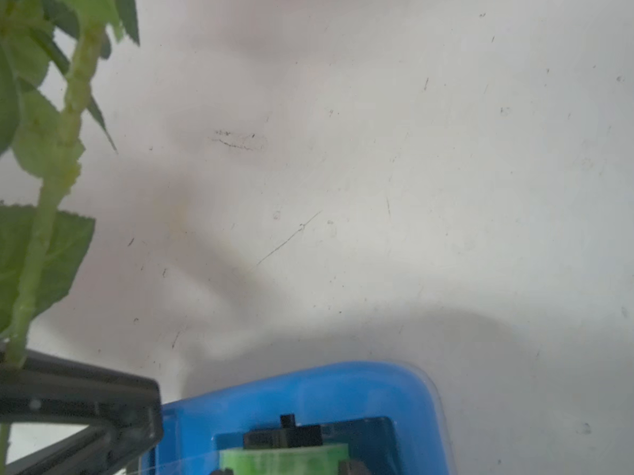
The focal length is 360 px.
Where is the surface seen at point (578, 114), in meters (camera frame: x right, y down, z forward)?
(0.099, -0.043, 0.168)

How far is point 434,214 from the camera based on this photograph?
6.34 inches

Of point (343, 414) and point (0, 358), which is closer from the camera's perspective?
point (0, 358)

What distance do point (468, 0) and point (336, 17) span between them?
61 mm

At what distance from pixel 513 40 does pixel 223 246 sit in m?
0.153

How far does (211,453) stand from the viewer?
4.95 inches

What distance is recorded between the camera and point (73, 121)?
81mm

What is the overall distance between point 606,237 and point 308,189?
0.110 meters

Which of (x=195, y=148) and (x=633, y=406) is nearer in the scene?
(x=633, y=406)

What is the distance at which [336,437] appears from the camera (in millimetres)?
109

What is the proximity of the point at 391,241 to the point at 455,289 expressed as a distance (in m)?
0.029

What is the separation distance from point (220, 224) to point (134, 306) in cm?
6.2

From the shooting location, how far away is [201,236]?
0.180 meters

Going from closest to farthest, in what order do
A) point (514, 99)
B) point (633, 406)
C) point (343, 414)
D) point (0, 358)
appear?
point (0, 358), point (343, 414), point (633, 406), point (514, 99)

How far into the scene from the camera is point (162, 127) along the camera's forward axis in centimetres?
21.3

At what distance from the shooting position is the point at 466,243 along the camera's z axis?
0.155 meters

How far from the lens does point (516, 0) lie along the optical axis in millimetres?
192

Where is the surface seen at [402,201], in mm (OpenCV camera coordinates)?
(34, -13, 165)

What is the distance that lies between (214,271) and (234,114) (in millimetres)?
85

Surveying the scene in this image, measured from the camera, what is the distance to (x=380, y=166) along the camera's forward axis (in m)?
0.173

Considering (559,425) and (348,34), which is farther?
(348,34)

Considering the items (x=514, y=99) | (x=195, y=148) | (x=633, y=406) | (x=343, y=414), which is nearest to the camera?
(x=343, y=414)

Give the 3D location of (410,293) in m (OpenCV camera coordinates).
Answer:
(0.036, 0.021, 0.152)
